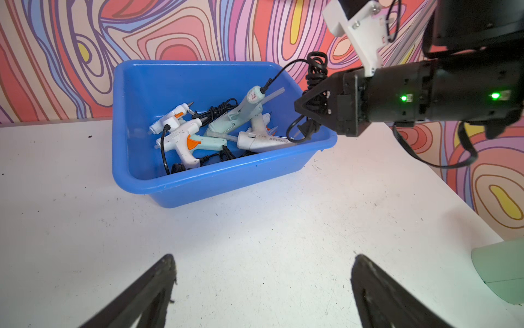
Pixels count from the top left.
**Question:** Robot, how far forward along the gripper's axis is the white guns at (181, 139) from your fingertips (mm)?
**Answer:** Approx. 303 millimeters

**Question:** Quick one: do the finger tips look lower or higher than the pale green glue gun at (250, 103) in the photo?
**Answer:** Lower

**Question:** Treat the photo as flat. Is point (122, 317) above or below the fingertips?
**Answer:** Below

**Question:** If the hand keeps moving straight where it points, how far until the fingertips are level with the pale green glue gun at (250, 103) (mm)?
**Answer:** Approx. 372 millimeters

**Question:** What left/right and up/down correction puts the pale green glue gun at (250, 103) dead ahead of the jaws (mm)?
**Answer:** Left: 28 millimeters / up: 7 millimeters

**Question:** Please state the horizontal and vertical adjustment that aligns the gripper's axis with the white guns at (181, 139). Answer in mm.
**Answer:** Left: 172 millimeters / down: 48 millimeters

